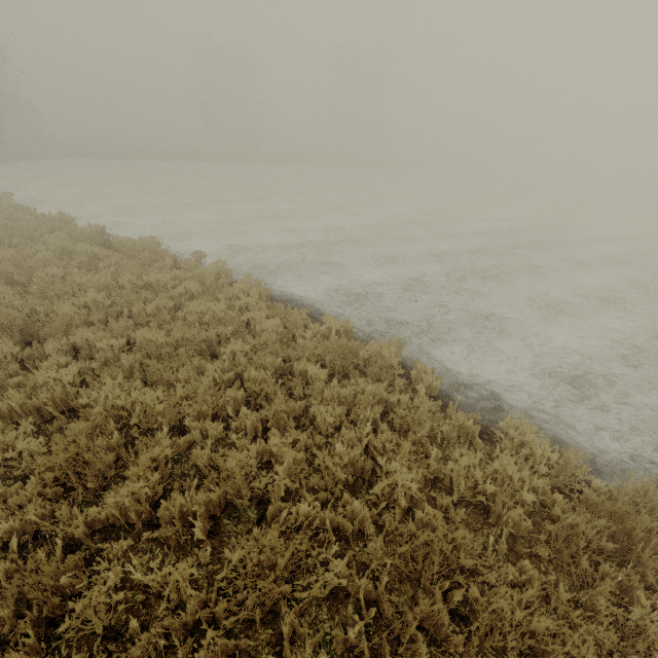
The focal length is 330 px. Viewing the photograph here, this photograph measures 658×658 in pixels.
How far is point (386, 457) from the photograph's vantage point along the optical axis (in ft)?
11.6

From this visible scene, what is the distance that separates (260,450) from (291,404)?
2.29 ft

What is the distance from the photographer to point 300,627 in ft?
8.59

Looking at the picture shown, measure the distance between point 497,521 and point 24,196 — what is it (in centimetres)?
2577

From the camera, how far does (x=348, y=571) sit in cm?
292

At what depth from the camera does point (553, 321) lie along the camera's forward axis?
8.12 metres

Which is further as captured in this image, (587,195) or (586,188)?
(586,188)

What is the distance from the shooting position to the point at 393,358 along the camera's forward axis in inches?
208

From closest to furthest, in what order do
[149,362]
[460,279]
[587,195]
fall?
[149,362]
[460,279]
[587,195]

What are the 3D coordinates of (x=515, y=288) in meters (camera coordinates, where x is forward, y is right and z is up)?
(9.84, 5.58, 1.21)

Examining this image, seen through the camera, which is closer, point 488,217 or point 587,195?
point 488,217

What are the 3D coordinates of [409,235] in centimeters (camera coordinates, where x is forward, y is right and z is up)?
(1471, 361, 416)

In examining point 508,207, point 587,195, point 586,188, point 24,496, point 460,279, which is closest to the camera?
point 24,496

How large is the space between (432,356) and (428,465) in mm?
2754

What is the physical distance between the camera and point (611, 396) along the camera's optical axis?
5766mm

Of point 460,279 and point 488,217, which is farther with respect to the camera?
point 488,217
